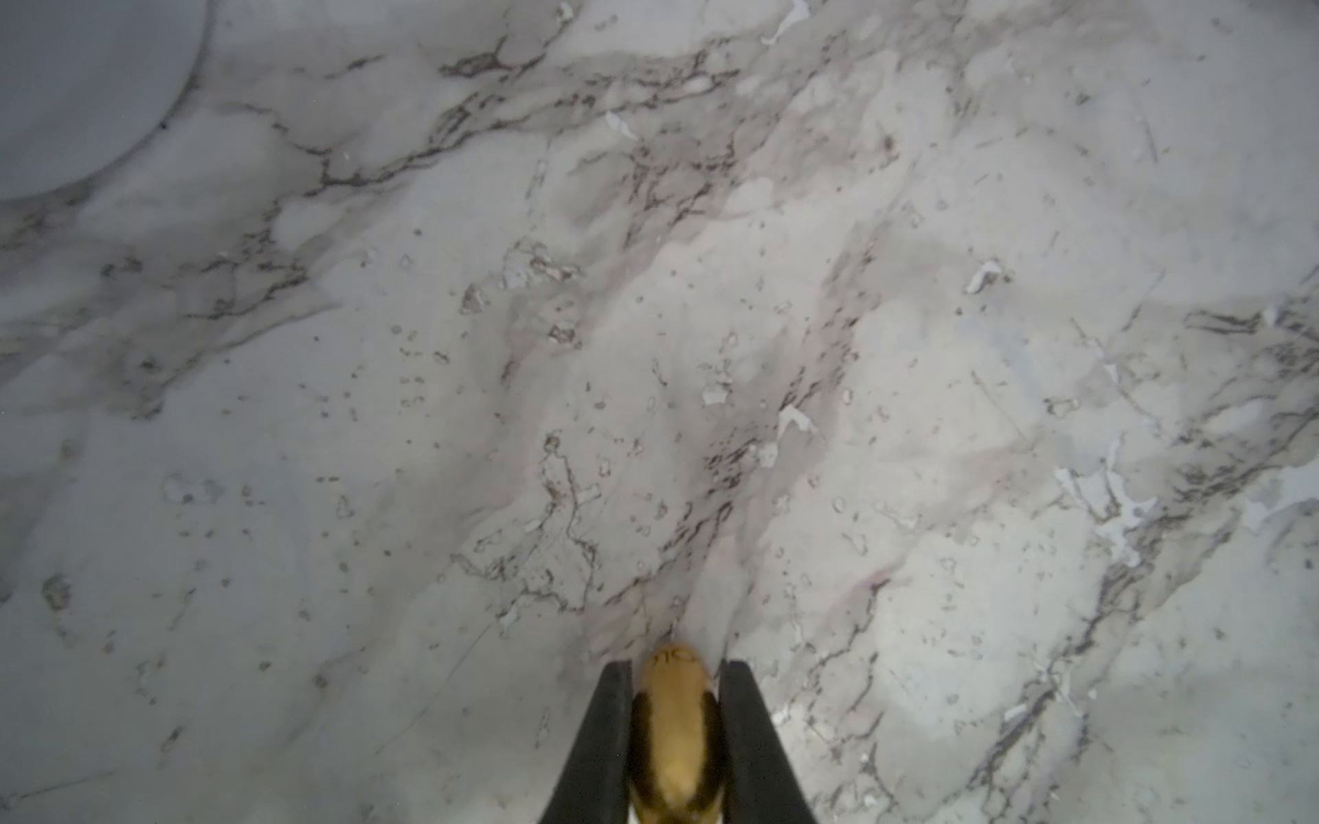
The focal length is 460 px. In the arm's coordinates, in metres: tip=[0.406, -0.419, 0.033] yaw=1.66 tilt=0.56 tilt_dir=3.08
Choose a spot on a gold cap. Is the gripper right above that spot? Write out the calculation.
Gold cap: at (675, 721)
Spot straight below the gripper: (666, 681)
Gap right in the image ≈ 0.000 m
Gap up in the image ≈ 0.002 m
Image right, in the arm's axes = (cos(yaw), sin(yaw)) = (cos(1.66), sin(1.66)) = (-0.089, 0.996)
Image up, in the arm's axes = (-sin(yaw), cos(yaw)) = (-0.996, -0.089)
Move = gap right × image right + gap up × image up = 0.000 × (-0.089, 0.996) + 0.002 × (-0.996, -0.089) = (-0.002, 0.000) m
Goal = tip + move = (0.406, -0.419) + (-0.002, 0.000) = (0.404, -0.419) m
Length of the move = √((-0.002)² + 0.000²) = 0.002 m
Lined up (within 0.02 m)? 0.002 < 0.02, so yes
